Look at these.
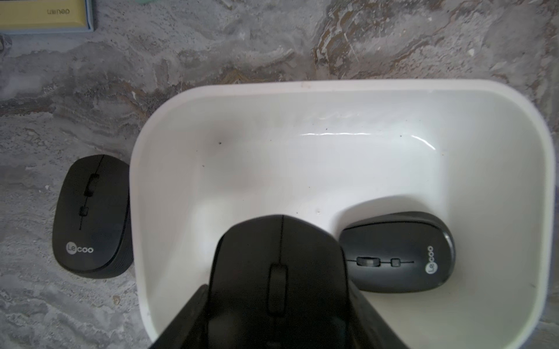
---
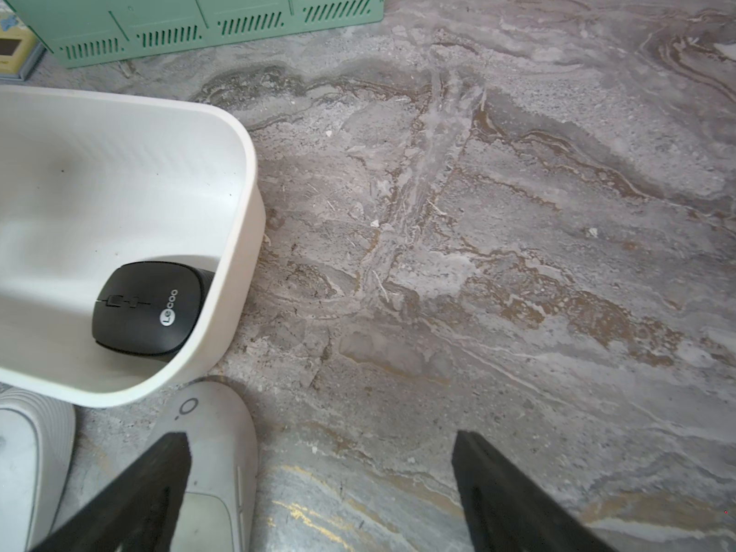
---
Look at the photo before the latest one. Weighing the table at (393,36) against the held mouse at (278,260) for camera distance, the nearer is the held mouse.
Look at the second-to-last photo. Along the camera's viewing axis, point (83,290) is 179 mm out.
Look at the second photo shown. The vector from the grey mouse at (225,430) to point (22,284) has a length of 211 mm.
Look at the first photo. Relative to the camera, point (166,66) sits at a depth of 167 mm.
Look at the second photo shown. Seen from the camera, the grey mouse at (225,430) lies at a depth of 159 mm.
